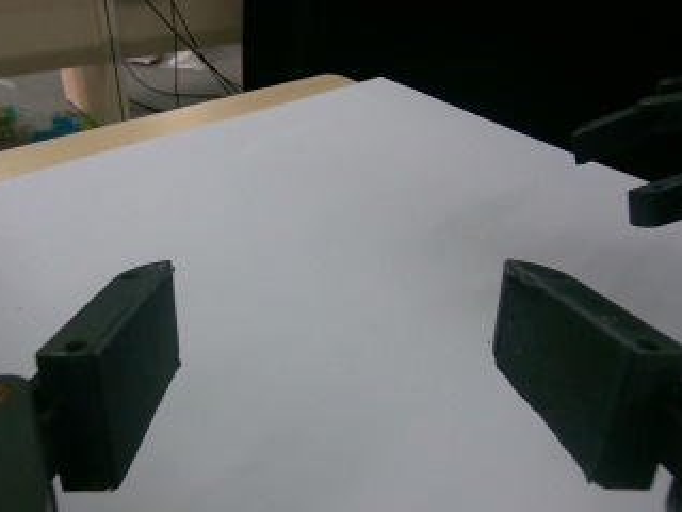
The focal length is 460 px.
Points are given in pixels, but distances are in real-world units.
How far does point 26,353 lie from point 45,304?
0.04 meters

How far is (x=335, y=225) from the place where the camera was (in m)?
0.39

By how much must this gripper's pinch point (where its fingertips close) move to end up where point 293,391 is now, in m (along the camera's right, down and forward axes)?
(-0.027, 0.069, 0.146)

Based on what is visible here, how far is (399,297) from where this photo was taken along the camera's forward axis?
0.33 metres

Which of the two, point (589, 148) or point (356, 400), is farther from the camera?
point (589, 148)

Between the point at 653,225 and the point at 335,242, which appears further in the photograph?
the point at 335,242

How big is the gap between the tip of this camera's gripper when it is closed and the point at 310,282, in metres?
0.22

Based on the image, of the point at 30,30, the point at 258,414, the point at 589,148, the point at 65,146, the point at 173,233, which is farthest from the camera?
the point at 30,30

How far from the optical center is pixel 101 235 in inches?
13.15

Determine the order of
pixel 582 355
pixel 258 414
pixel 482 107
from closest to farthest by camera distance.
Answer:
pixel 582 355
pixel 258 414
pixel 482 107

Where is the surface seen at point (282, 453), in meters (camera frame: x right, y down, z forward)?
(-0.030, 0.099, 0.230)

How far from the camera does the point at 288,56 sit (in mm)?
1470

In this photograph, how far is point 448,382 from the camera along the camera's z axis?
28.3cm

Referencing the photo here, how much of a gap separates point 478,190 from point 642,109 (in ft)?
0.61

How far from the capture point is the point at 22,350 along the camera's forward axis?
24.8 centimetres

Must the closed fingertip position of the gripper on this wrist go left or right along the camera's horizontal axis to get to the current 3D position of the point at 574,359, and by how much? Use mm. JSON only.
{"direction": "right", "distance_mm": 40}

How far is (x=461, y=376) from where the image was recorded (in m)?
0.29

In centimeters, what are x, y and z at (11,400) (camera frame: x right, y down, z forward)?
(-4.4, 1.9, 5.8)

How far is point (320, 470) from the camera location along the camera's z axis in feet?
0.75

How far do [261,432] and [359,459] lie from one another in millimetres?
52

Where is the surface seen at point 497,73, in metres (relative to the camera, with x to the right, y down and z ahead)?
(0.334, -0.393, 1.025)

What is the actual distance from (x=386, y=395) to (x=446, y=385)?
39 millimetres

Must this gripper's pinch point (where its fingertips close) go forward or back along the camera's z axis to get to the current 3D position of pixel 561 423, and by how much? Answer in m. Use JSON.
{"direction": "back", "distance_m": 0.029}

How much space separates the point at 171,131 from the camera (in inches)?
20.22

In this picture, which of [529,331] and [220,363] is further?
[220,363]

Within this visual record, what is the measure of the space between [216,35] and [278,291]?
1.67 meters
